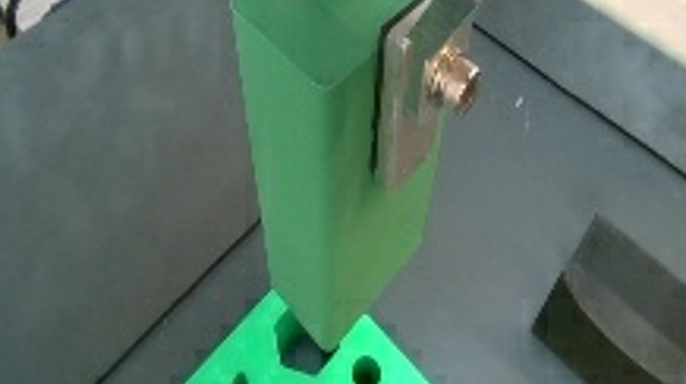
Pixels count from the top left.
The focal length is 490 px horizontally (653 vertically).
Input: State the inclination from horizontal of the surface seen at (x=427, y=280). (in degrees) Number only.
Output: 0
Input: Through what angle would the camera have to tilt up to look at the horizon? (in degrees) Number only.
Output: 49
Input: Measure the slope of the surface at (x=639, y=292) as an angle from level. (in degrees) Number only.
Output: 46
